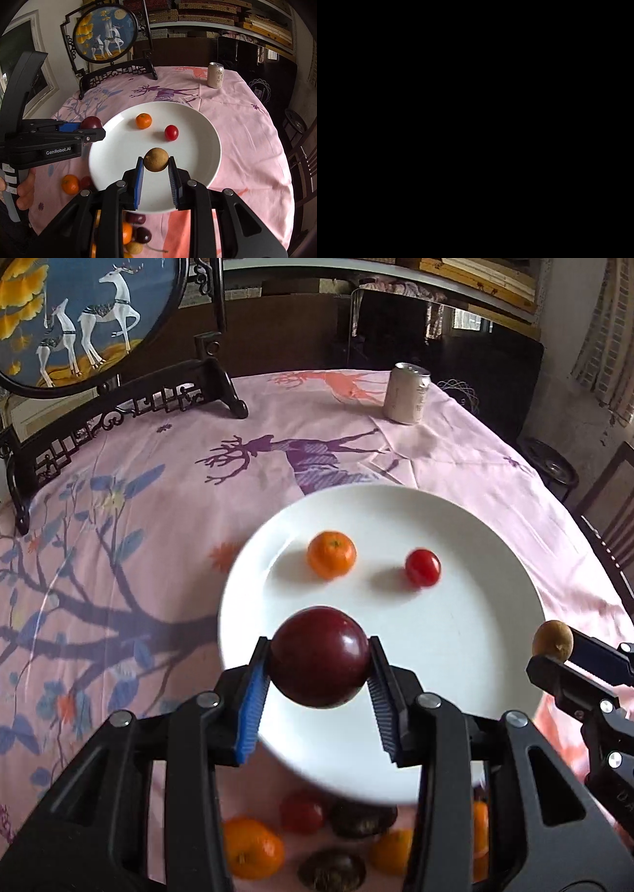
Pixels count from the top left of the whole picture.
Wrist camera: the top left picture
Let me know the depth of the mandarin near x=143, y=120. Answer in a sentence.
The mandarin near x=143, y=120 appears at a camera distance of 0.271 m.
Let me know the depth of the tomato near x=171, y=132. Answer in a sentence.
The tomato near x=171, y=132 appears at a camera distance of 0.240 m.
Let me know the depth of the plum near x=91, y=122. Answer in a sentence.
The plum near x=91, y=122 appears at a camera distance of 0.162 m.
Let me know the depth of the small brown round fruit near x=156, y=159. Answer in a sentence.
The small brown round fruit near x=156, y=159 appears at a camera distance of 0.116 m.
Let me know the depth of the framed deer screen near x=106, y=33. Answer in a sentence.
The framed deer screen near x=106, y=33 appears at a camera distance of 0.381 m.
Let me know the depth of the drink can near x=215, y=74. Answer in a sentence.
The drink can near x=215, y=74 appears at a camera distance of 0.370 m.
